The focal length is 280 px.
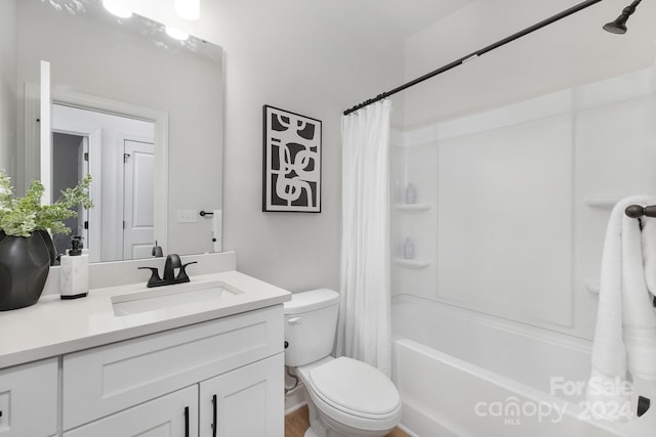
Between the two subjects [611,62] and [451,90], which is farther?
[451,90]

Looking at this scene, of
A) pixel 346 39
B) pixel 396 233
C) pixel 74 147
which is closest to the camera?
pixel 74 147

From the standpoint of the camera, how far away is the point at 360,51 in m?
2.13

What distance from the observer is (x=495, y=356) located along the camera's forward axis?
189 centimetres

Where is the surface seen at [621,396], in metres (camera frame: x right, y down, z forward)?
(0.91, 0.55, 0.89)

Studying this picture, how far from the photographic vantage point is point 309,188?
1.85 meters

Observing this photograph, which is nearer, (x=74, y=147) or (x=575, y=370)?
(x=74, y=147)

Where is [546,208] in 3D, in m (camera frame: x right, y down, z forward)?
(1.34, -0.06, 1.75)

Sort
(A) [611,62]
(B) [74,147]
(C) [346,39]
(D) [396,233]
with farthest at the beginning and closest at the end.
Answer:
(D) [396,233] > (C) [346,39] > (A) [611,62] > (B) [74,147]

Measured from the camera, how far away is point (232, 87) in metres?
1.55

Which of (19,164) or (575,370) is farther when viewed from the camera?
(575,370)

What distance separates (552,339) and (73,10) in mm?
2896

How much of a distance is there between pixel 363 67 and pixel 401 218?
4.17ft

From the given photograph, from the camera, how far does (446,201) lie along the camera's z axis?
2.25m

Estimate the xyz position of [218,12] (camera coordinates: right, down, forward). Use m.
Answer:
(-0.57, -1.08, 1.50)

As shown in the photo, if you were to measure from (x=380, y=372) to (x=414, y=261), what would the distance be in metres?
1.09

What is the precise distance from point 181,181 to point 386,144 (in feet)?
3.71

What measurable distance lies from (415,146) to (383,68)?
691 millimetres

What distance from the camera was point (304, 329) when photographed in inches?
60.9

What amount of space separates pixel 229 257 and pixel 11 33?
118 cm

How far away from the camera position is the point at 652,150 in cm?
103

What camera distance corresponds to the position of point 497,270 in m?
1.96

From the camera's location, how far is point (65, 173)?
44.4 inches
